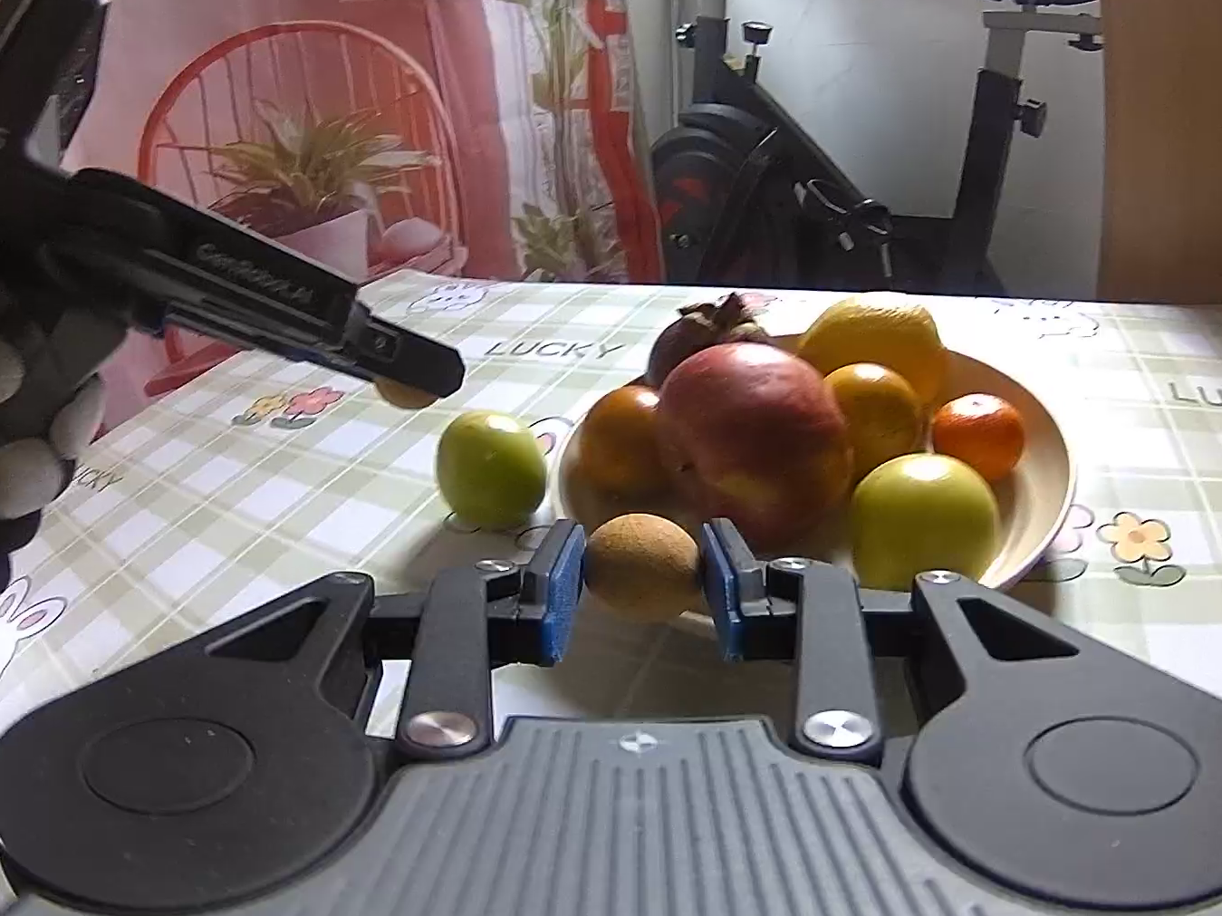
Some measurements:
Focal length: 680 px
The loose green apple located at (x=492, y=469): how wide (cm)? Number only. 4.4
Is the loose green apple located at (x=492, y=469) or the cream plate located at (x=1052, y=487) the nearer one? cream plate
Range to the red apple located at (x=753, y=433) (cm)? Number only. 20.0
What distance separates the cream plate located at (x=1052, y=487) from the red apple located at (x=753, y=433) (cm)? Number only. 11.0
